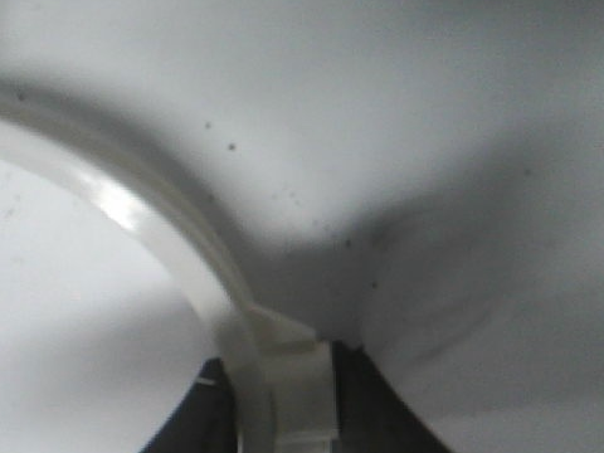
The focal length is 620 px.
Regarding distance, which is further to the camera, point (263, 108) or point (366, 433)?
point (263, 108)

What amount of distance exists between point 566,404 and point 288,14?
0.097 m

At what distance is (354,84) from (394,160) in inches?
0.65

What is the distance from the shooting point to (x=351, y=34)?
0.382 feet

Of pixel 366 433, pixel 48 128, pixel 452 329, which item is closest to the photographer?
pixel 366 433

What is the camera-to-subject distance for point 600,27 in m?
0.116

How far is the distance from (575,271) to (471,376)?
30 millimetres

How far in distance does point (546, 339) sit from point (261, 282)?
0.060 m

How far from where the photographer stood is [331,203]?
123 millimetres

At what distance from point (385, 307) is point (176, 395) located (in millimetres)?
49

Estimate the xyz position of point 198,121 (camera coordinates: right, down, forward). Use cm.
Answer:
(-2.0, -2.0, 12.0)

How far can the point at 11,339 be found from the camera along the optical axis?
0.130 metres

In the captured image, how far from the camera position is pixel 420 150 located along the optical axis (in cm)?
12.1

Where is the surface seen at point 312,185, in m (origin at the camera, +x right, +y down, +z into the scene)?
(0.002, -0.008, 0.123)

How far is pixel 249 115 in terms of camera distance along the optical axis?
4.71 inches

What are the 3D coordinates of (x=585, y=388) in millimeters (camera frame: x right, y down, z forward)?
(59, 34, 132)

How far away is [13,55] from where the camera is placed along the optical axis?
0.117 metres

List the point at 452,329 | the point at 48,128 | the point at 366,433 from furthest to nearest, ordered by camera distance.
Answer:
1. the point at 452,329
2. the point at 48,128
3. the point at 366,433

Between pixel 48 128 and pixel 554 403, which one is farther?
pixel 554 403

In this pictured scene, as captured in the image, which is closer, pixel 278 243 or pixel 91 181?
pixel 91 181

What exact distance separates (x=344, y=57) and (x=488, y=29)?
0.027m

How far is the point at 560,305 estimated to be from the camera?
0.128 m

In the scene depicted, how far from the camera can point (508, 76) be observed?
0.118 metres
